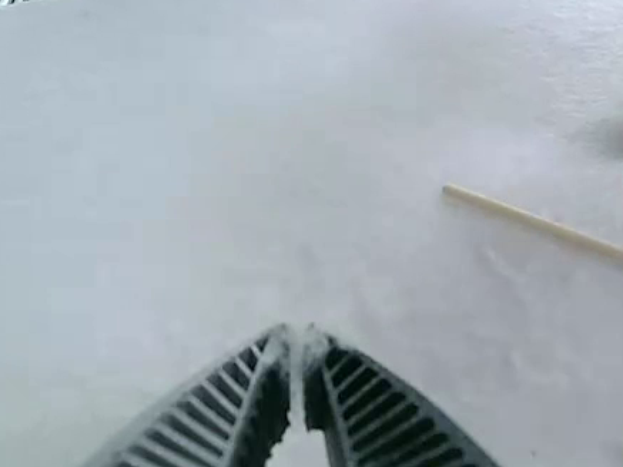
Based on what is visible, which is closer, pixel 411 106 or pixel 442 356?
pixel 442 356

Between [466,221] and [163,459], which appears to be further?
[466,221]

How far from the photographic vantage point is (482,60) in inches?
10.89

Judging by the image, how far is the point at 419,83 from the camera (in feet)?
0.901

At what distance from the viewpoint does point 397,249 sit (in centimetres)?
23.2

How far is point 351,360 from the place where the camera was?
116 mm

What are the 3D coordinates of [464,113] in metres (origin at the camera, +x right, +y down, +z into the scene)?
(0.062, -0.049, 0.261)

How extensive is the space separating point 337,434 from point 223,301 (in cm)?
13.9

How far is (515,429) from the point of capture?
19.4cm

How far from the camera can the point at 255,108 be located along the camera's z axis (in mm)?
285

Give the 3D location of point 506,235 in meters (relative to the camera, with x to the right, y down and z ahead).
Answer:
(0.068, 0.001, 0.228)

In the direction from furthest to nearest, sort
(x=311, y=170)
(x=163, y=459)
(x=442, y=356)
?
(x=311, y=170), (x=442, y=356), (x=163, y=459)

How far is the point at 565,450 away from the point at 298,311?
0.304ft

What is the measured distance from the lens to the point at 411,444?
0.095 meters

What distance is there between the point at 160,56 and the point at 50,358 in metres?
0.158

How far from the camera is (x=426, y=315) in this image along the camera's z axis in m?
0.217

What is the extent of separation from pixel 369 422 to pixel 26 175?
238 mm

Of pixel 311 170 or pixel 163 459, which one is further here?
pixel 311 170

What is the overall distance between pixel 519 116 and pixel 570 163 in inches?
1.15

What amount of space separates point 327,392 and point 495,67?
0.204 meters

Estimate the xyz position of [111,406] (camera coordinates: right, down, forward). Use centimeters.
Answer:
(-6.7, 5.8, 22.1)

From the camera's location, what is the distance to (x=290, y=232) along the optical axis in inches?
9.63

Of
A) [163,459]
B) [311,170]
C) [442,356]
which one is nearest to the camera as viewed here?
[163,459]
